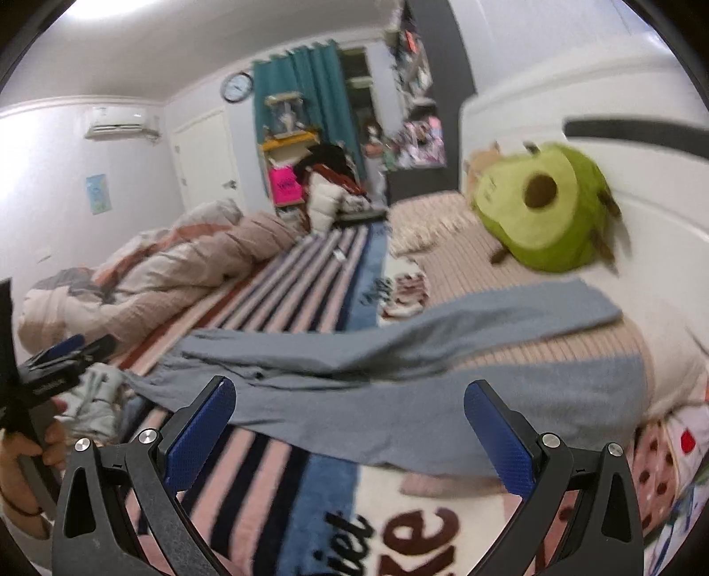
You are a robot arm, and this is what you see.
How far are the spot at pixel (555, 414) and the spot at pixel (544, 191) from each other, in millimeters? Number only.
424

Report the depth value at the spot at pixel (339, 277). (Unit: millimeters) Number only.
831

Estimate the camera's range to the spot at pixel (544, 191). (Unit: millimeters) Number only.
399

